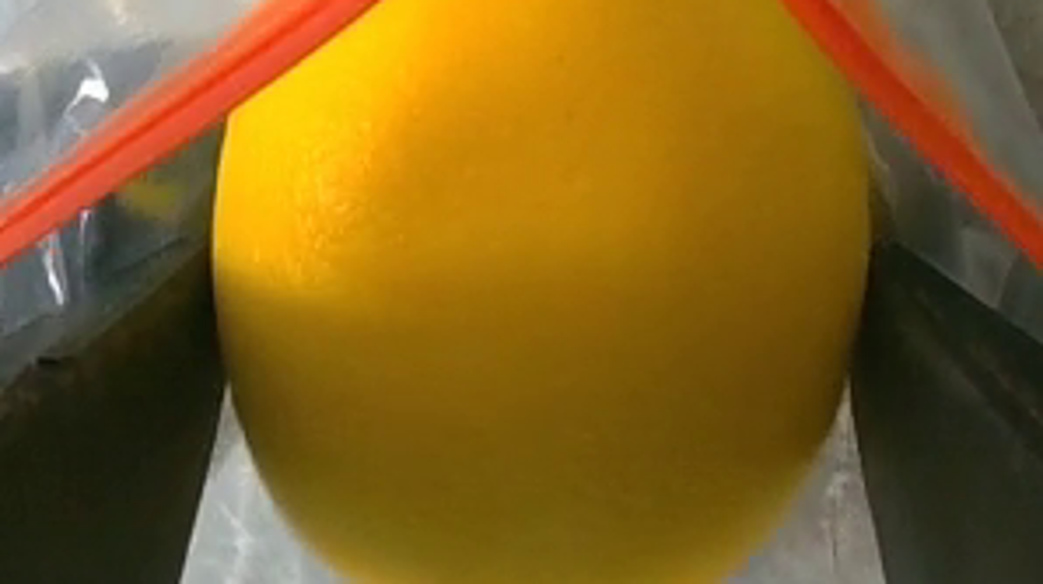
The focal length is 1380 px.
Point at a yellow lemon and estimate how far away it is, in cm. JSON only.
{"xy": [540, 232], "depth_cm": 11.8}
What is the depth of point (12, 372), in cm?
10.4
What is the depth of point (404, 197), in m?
0.119
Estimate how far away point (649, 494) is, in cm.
12.3
